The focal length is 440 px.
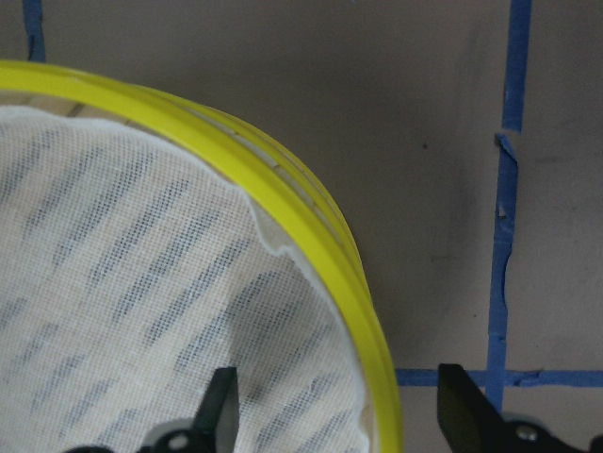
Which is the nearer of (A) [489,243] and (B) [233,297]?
(B) [233,297]

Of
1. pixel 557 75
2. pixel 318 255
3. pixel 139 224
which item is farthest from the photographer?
pixel 557 75

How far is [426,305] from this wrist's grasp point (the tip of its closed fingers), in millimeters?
95

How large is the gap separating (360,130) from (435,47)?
54mm

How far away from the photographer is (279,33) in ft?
0.713

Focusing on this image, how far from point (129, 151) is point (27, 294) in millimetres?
65

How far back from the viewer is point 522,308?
0.771ft

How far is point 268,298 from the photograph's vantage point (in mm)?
148

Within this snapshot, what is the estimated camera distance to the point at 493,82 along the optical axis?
0.217 meters

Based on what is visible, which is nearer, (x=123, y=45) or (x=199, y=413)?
(x=199, y=413)

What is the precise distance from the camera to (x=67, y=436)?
0.531 feet

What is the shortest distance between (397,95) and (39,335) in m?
0.187

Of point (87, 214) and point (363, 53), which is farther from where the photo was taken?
point (363, 53)

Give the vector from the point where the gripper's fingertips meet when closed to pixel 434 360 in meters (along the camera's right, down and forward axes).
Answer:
(0.061, 0.016, 0.082)

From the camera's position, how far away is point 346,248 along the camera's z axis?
0.470 feet

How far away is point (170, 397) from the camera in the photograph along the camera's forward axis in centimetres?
15.7

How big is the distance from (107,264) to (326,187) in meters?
0.116

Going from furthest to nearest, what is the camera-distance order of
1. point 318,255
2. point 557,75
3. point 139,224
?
point 557,75, point 139,224, point 318,255

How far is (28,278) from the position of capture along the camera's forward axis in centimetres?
15.2

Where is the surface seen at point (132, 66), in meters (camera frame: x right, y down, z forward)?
(-0.087, -0.082, 0.223)

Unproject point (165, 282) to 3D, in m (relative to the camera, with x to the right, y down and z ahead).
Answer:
(-0.047, 0.019, 0.149)

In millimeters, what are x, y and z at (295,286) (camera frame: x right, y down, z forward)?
(-3, 20, 145)

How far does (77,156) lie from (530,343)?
0.772ft

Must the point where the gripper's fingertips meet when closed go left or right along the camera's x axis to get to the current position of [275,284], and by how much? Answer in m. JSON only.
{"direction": "left", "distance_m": 0.021}

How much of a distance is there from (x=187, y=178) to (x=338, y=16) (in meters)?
0.128

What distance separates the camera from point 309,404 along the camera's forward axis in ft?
0.502

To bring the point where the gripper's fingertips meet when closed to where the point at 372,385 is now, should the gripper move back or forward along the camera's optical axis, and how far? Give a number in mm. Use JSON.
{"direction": "back", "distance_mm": 46}
